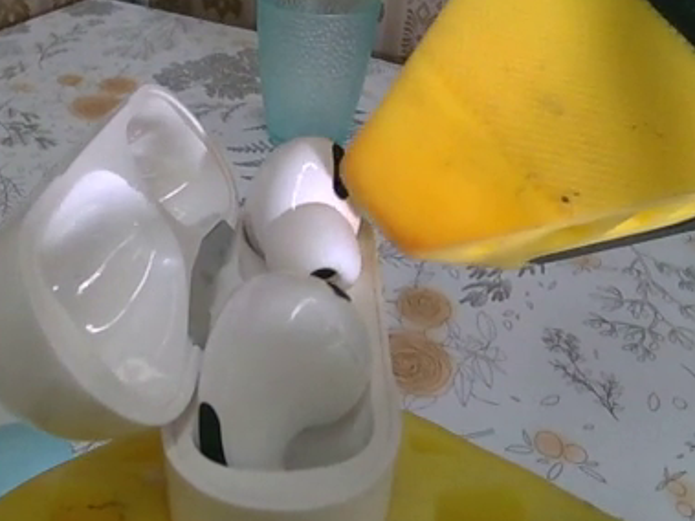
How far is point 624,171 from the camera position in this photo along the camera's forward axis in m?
0.095

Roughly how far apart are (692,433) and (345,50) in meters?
0.266

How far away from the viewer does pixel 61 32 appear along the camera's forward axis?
605 mm

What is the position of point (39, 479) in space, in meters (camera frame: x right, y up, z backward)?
(-0.031, -0.022, -0.070)

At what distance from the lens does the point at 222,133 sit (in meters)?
0.482

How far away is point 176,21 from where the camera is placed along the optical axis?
25.86 inches

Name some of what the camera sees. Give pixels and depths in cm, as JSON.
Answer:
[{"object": "white charging case", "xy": [275, 481], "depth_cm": 5.7}, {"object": "lid", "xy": [94, 287], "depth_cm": 5.9}, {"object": "teal cup", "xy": [316, 61], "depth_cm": 42.2}]

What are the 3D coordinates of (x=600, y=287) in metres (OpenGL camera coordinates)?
(0.130, -0.013, -0.387)

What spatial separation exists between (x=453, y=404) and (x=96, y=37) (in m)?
0.471

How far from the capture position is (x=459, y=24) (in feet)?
0.315

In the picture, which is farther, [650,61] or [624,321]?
[624,321]

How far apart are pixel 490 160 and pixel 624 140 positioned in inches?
0.73

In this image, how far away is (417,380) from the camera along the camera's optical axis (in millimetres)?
317

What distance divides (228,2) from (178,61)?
172 millimetres

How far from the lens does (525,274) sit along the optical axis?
389 millimetres

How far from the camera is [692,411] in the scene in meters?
0.322

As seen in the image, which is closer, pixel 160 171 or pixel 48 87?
pixel 160 171

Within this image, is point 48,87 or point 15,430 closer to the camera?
point 15,430
